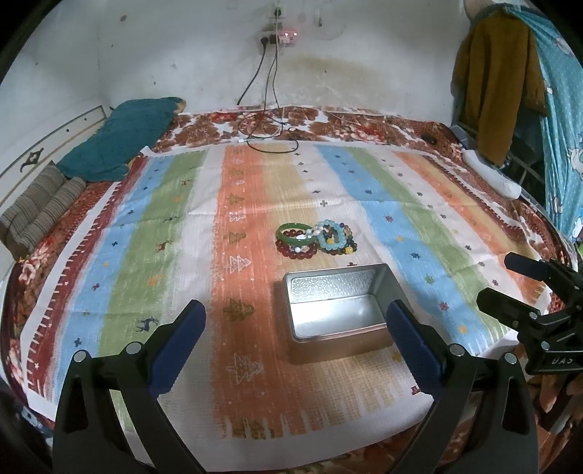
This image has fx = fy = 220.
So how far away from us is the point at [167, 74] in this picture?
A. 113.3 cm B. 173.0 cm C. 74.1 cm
C

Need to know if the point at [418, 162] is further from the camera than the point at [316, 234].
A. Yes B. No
A

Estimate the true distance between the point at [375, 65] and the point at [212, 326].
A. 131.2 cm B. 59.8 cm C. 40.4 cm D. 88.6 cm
A

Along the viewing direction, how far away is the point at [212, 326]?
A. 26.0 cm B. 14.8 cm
A

